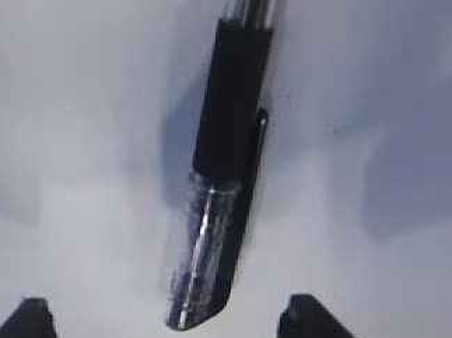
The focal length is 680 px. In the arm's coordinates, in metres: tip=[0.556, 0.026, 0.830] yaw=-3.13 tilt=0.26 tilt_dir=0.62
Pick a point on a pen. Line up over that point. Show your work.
Pen: at (226, 144)
Spot straight below the gripper: (186, 230)
Offset right in the picture ≈ 0.007 m
Offset up in the picture ≈ 0.021 m
Picture right, in the arm's axes = (cos(yaw), sin(yaw)) = (cos(-3.13), sin(-3.13)) = (-1.000, -0.012)
Picture up, in the arm's axes = (-sin(yaw), cos(yaw)) = (0.012, -1.000)
Move = offset right × picture right + offset up × picture up = 0.007 × (-1.000, -0.012) + 0.021 × (0.012, -1.000) = (-0.007, -0.021) m
Goal = tip + move = (0.556, 0.026) + (-0.007, -0.021) = (0.549, 0.005) m
Distance to move = √((-0.007)² + (-0.021)²) = 0.022 m
Already lined up (within 0.02 m)? 0.022 ≥ 0.02, so no
